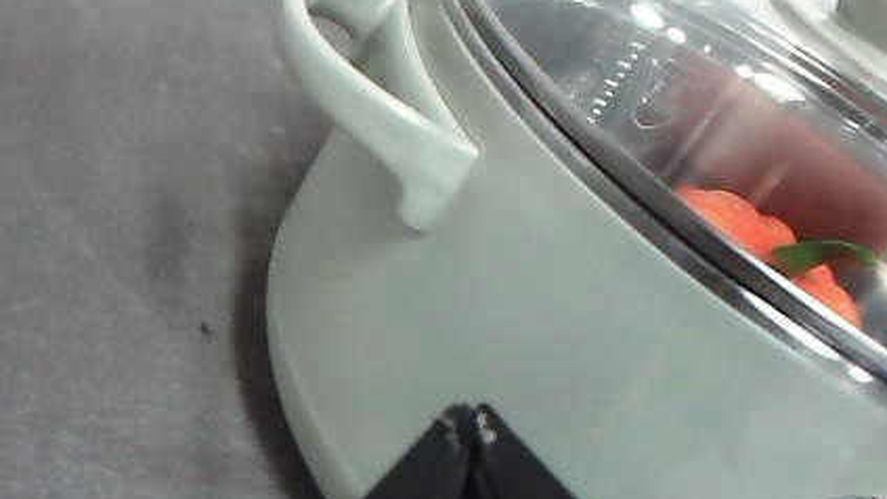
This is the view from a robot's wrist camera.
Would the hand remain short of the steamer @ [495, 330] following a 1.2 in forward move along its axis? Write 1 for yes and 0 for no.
1
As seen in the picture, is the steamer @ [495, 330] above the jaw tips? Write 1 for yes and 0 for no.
1
